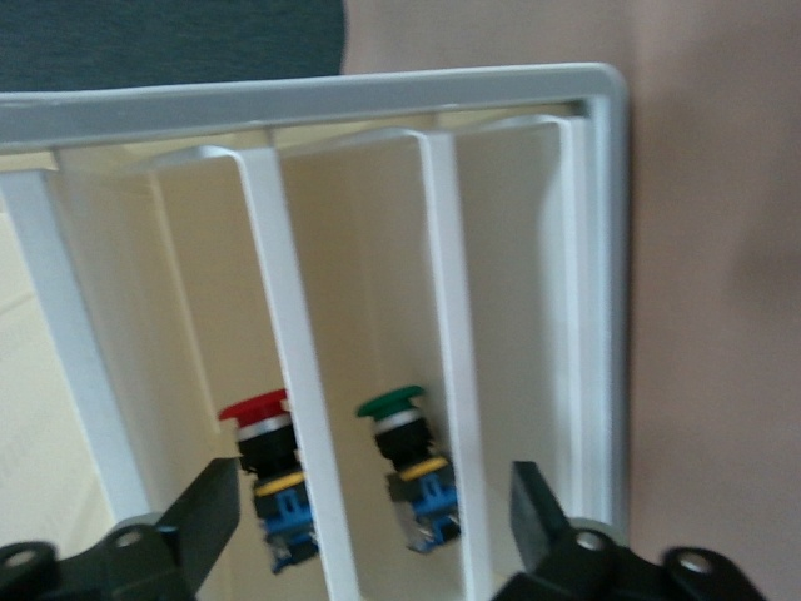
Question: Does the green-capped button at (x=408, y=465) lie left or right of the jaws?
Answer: right

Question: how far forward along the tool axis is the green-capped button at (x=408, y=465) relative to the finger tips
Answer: roughly 0.07m

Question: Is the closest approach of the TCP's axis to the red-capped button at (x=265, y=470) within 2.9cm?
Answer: no

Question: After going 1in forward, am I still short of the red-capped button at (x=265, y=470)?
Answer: yes

